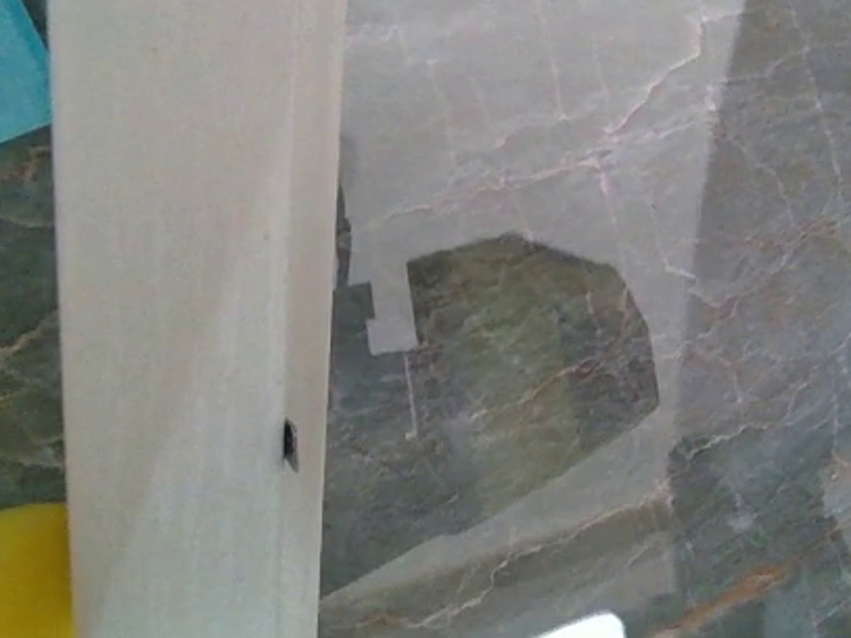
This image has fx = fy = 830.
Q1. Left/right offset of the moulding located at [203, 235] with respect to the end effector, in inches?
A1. That's 1.0 inches left.

